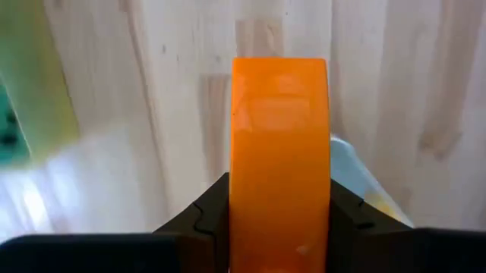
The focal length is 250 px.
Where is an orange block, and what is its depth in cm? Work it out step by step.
Location: (280, 144)
Edge pixels: (231, 164), (329, 164)
Size in the image = 329 - 231 = 98 px
Real size ~ 2.8 cm
Distance from the camera = focal length * real size / size in the image = 250 * 2.8 / 98 = 7.1 cm
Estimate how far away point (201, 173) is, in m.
0.28
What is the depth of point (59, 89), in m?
0.25
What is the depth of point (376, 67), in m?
0.23
